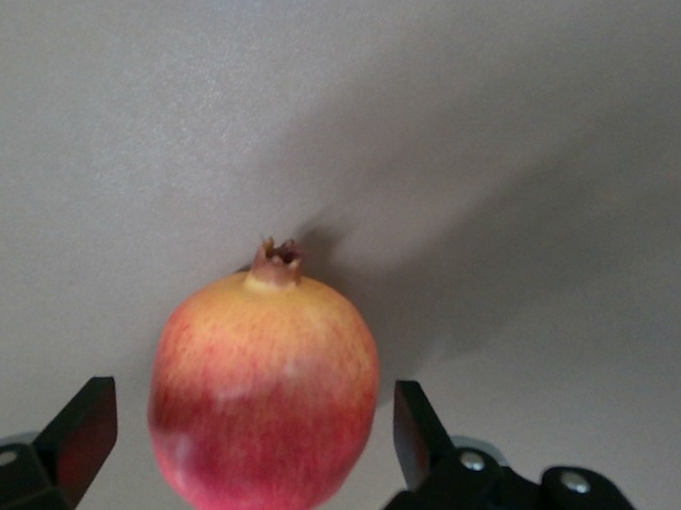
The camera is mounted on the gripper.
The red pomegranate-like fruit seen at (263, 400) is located 4.0 centimeters from the end effector's fingertips.
